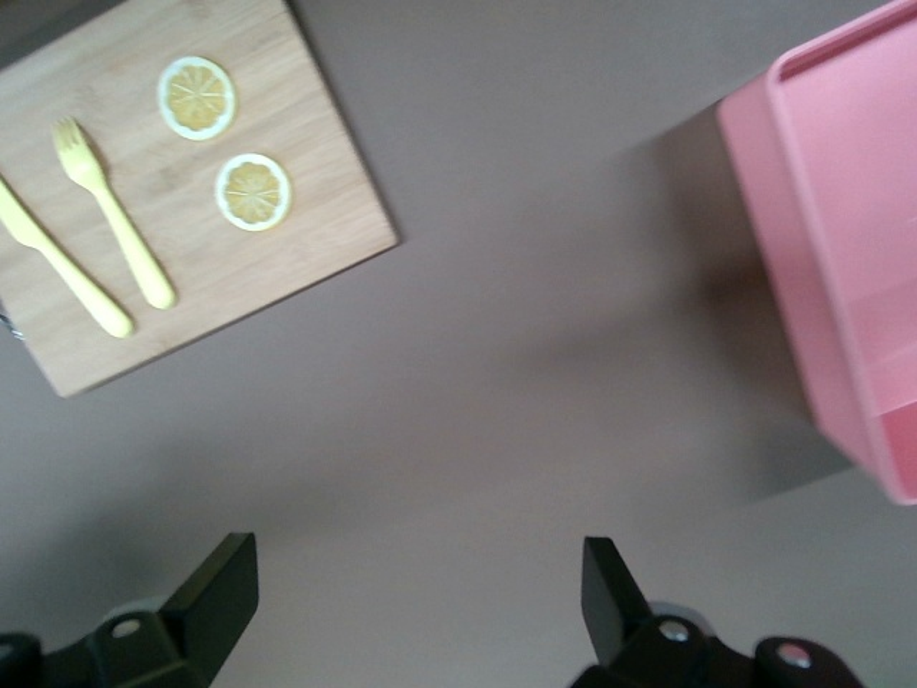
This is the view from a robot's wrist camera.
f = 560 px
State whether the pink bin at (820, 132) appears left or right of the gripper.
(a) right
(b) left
a
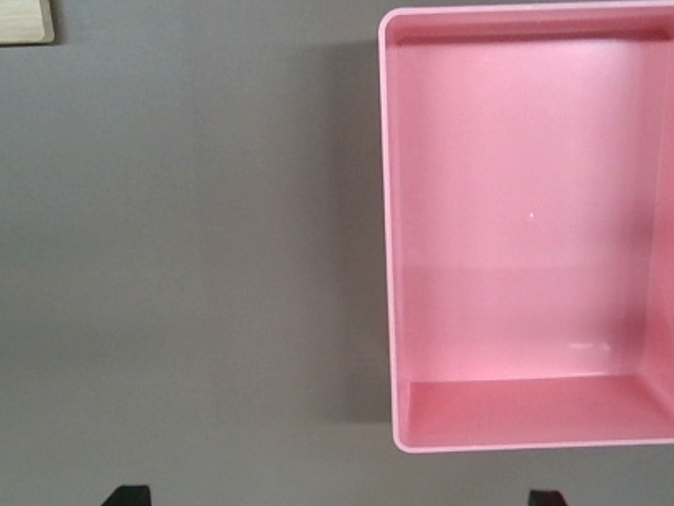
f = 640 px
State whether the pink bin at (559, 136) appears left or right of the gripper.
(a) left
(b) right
b
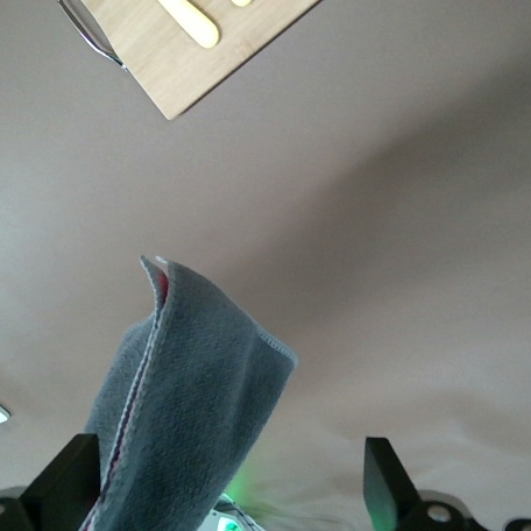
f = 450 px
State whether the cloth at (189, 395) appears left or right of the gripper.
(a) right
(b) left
b
